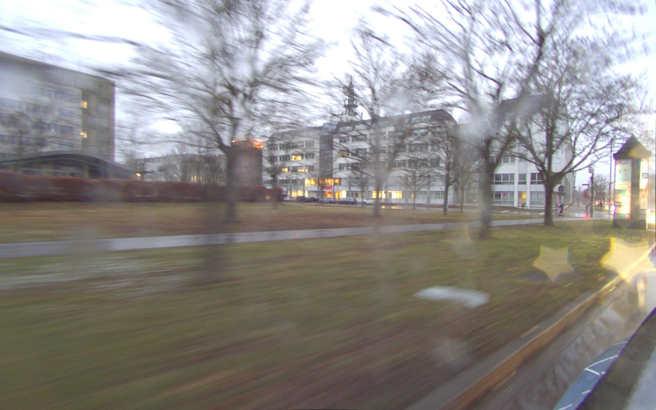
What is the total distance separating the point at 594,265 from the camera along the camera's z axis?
734 cm

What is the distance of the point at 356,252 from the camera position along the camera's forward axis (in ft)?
26.5

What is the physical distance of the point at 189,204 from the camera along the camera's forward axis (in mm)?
31062

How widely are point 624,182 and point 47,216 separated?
31339 mm

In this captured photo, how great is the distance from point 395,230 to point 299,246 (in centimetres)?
617

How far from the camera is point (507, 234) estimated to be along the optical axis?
12.8 metres

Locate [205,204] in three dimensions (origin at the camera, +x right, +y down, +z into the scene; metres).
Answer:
(-11.17, 0.30, 32.02)

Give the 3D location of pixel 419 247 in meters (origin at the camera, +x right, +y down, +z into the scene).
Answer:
(2.58, 1.21, 9.16)

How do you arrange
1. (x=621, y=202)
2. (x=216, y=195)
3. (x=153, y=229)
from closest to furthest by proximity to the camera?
(x=153, y=229)
(x=621, y=202)
(x=216, y=195)

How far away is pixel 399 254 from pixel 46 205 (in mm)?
25368

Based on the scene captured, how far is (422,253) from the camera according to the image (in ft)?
26.6

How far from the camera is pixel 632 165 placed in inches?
764

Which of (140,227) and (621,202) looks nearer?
(140,227)

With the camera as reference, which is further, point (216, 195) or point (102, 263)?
point (216, 195)

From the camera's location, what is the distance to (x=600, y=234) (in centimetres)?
1384

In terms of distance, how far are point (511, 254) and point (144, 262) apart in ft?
27.0

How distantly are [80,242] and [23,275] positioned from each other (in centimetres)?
391

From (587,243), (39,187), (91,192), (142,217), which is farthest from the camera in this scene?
(91,192)

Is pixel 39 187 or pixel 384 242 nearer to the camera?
pixel 384 242

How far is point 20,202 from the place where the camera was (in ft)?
74.2

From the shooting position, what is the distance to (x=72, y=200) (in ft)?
82.4

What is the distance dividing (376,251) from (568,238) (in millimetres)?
7912

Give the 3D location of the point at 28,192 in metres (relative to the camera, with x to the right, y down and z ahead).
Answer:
(-19.88, -0.54, 22.85)
